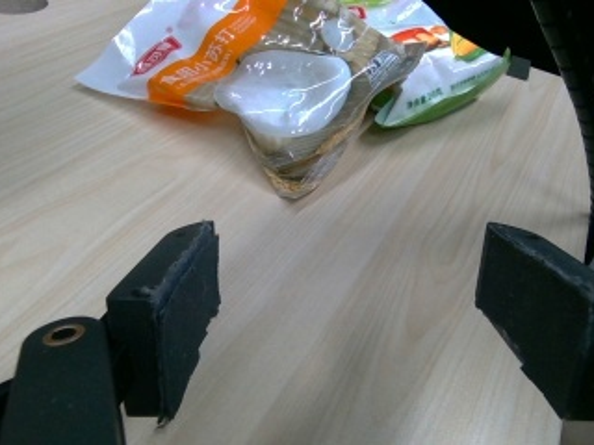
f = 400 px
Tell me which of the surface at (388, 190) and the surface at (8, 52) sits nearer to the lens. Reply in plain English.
The surface at (388, 190) is nearer the lens.

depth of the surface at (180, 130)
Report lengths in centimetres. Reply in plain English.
That's 27.7 cm.

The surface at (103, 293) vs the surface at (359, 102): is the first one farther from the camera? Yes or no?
No.

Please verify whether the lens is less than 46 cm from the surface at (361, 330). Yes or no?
Yes.

